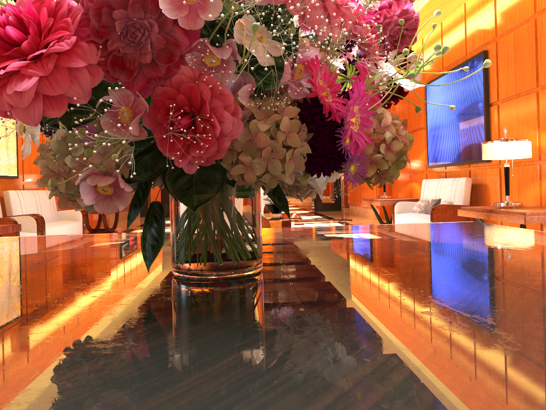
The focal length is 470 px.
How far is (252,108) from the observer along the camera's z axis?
53cm

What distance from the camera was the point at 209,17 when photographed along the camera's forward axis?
1.55 feet

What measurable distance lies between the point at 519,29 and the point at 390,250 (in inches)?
219

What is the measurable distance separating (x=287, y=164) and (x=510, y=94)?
5959 mm

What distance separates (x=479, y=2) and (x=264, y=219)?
4.33m

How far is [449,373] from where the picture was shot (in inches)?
12.7

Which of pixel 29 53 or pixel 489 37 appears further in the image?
pixel 489 37

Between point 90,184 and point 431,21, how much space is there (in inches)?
335

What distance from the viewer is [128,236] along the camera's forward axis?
1.37 metres

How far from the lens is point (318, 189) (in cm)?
71

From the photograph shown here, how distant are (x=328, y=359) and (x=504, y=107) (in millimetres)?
6228

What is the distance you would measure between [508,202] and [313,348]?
490 centimetres

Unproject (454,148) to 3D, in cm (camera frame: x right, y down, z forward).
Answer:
(272, -56, 711)

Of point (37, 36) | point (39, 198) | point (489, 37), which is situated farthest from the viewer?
point (39, 198)

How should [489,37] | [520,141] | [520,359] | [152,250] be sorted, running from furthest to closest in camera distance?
[489,37] → [520,141] → [152,250] → [520,359]

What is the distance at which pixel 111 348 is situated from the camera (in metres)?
0.39

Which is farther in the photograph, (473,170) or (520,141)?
(473,170)

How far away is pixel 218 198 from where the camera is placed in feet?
1.80

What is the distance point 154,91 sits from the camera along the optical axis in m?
0.52

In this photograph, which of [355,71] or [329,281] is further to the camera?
[355,71]

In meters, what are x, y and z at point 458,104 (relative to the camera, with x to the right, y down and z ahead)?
(2.72, -1.19, 6.93)

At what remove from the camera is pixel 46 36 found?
491 millimetres

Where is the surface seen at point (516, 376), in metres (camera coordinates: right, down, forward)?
(0.16, 0.13, 0.31)
